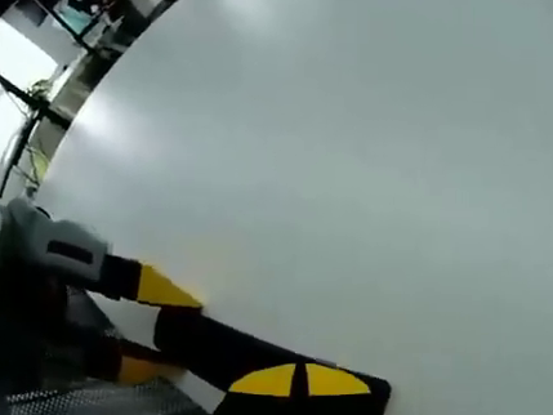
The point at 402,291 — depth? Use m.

roughly 0.121 metres

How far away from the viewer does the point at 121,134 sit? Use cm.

roughly 31.9 centimetres

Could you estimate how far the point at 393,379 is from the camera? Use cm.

roughly 10.4 centimetres

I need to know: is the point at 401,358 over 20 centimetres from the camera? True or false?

false

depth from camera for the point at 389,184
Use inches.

roughly 5.8 inches

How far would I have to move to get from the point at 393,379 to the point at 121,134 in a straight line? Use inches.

roughly 15.4 inches

